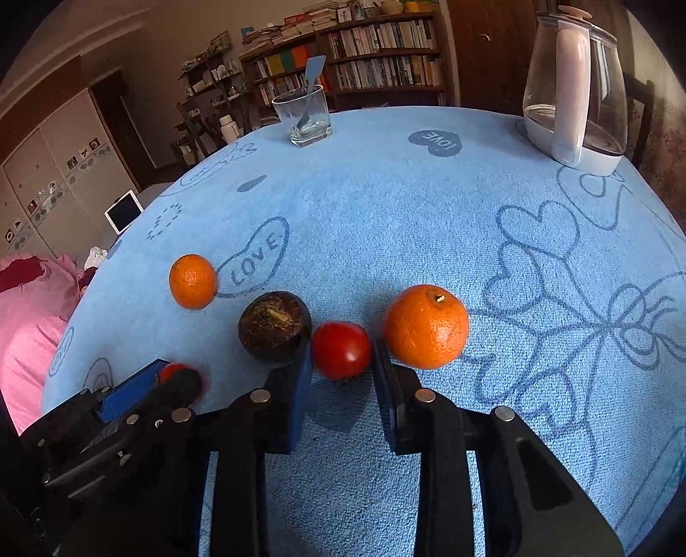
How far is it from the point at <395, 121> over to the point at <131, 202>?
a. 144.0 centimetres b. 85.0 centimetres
a. 144.0 centimetres
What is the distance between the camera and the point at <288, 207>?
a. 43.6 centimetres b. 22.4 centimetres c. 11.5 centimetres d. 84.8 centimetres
b. 22.4 centimetres
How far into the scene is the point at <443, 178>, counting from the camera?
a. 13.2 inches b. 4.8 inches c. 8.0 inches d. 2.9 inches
c. 8.0 inches
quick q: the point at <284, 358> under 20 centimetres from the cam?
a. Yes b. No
a. Yes
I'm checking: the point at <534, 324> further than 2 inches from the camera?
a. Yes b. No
a. Yes
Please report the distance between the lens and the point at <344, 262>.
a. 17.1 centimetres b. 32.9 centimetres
a. 17.1 centimetres
